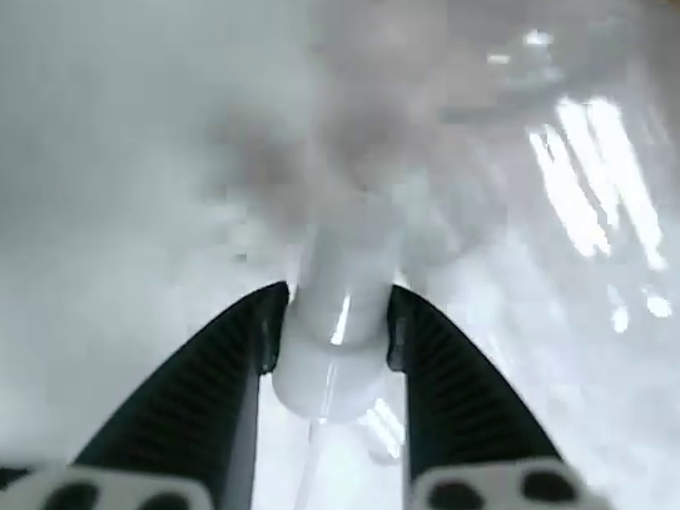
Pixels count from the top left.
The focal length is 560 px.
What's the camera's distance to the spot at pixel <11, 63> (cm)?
Close to 13.2 cm.
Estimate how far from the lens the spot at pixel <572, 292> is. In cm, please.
The depth is 15.5 cm.
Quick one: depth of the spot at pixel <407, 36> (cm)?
Close to 12.5 cm.
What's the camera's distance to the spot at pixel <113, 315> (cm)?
Approximately 16.6 cm.
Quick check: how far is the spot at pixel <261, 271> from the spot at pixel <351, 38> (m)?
Around 0.066 m, point to point.
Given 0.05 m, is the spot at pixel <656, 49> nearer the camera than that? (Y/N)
N.
